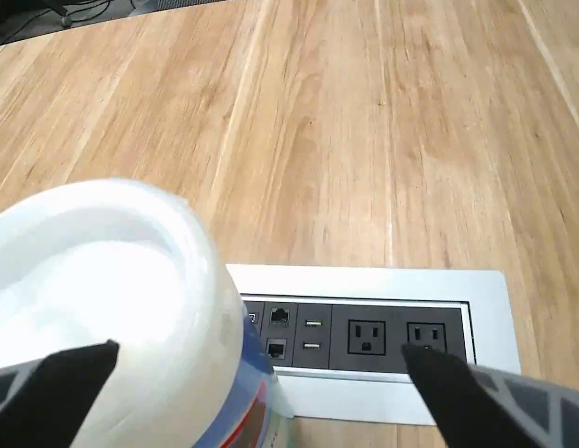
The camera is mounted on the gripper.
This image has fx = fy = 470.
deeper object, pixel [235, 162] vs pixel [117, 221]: pixel [235, 162]
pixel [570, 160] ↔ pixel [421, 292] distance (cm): 20.5
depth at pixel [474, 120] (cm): 46.6
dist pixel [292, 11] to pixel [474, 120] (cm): 32.8
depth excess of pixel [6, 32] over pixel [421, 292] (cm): 206.0
